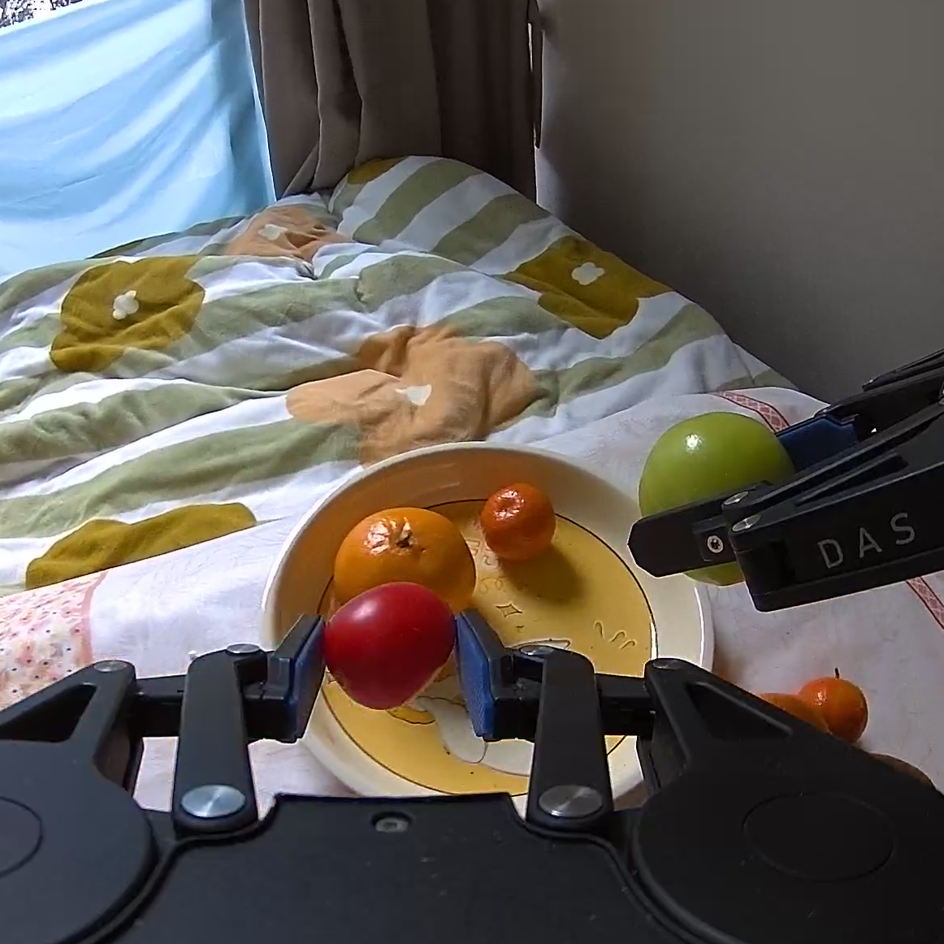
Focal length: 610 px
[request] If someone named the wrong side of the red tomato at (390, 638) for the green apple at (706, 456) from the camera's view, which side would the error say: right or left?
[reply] left
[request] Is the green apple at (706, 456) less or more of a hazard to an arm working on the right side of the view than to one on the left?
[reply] more
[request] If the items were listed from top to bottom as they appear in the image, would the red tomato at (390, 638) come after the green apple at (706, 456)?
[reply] yes
